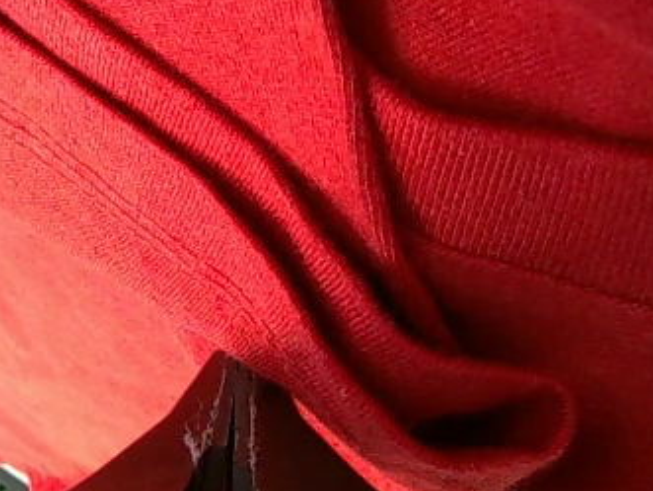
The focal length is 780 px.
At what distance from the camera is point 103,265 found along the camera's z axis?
0.141 m

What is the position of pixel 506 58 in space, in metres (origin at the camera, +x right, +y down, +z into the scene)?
(0.017, -0.017, 0.074)

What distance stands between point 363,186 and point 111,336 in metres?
0.109

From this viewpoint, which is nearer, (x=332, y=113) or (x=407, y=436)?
(x=332, y=113)

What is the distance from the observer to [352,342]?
10.6cm

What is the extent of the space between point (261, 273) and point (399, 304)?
0.063ft

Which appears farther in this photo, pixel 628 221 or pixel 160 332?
pixel 160 332

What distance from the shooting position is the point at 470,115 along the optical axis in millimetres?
81

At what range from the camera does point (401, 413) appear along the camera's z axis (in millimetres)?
110

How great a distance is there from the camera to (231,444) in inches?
3.81

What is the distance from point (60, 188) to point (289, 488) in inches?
2.86

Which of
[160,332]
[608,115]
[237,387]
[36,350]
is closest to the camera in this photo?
[608,115]

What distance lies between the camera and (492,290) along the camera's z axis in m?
0.093

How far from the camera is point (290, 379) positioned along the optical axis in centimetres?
11.7

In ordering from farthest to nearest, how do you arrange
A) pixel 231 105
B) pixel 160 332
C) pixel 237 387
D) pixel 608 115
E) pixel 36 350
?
pixel 36 350
pixel 160 332
pixel 237 387
pixel 231 105
pixel 608 115

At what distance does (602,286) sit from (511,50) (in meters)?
0.027

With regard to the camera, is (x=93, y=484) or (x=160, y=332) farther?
(x=160, y=332)

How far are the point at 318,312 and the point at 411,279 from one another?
0.015 m

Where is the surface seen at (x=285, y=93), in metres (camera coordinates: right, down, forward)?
(-0.005, -0.018, 0.091)

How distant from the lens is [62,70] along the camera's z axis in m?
0.112

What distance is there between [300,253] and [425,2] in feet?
0.128

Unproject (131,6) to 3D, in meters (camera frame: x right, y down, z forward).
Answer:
(-0.025, -0.030, 0.097)

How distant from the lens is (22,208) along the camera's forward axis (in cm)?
14.3
